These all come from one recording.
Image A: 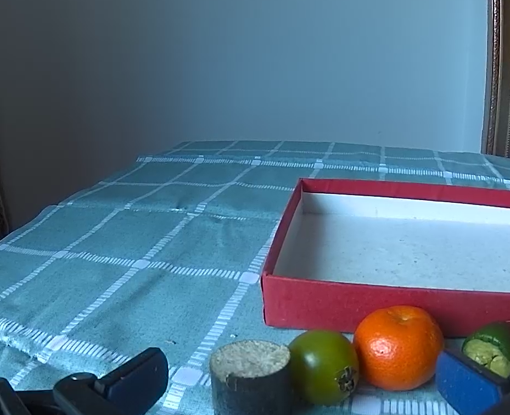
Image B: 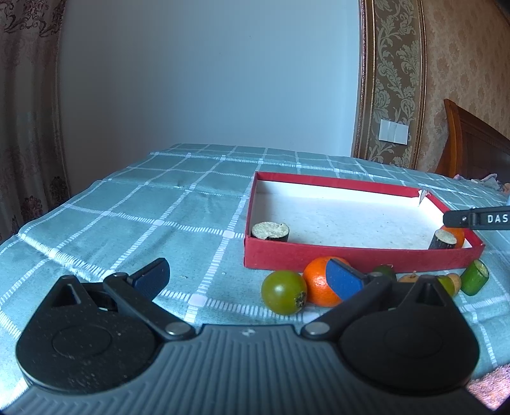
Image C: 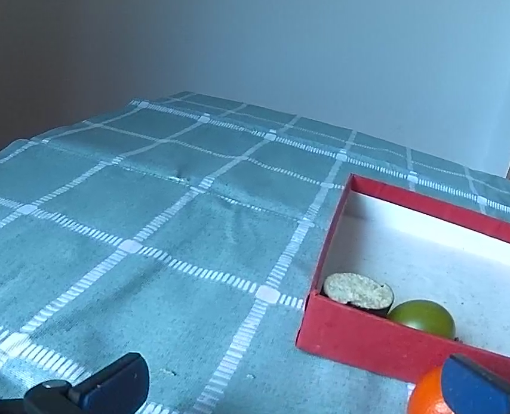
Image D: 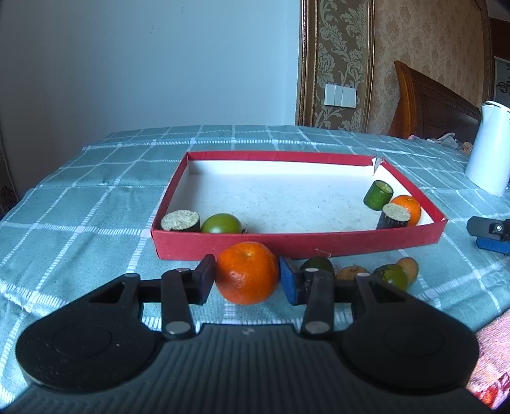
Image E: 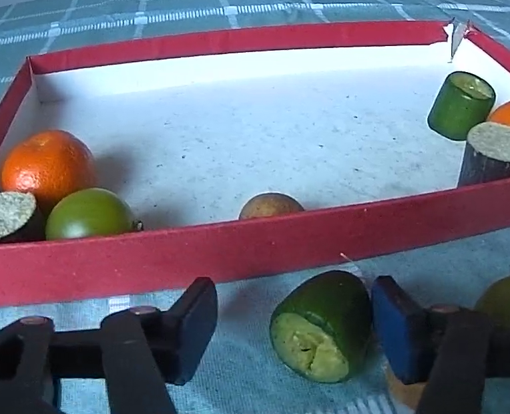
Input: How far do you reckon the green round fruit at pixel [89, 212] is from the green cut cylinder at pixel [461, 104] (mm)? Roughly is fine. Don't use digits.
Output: two hundred millimetres
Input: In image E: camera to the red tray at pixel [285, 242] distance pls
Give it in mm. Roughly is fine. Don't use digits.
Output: one hundred seventy-seven millimetres
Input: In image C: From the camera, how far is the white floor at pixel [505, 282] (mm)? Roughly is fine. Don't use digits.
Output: three hundred three millimetres
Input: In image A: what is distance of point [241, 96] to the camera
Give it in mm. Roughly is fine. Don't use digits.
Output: nine hundred two millimetres
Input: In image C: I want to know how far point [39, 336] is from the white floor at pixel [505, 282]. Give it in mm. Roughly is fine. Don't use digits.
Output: three hundred twenty millimetres
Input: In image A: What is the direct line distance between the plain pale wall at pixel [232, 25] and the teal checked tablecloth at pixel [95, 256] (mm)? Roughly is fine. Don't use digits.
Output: six hundred ninety-two millimetres
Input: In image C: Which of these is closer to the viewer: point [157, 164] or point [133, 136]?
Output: point [157, 164]
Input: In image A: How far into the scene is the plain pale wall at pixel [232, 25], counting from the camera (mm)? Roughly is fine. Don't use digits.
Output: eight hundred fifty-three millimetres
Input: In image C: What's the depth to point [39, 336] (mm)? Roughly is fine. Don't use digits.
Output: one hundred seventy-nine millimetres
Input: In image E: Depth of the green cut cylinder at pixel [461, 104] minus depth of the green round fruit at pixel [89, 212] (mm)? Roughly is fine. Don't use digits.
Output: eighty-two millimetres
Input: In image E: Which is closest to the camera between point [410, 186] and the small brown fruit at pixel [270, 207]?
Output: the small brown fruit at pixel [270, 207]
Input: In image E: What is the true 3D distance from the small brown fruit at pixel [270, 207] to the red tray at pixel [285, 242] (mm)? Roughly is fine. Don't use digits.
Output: fifteen millimetres
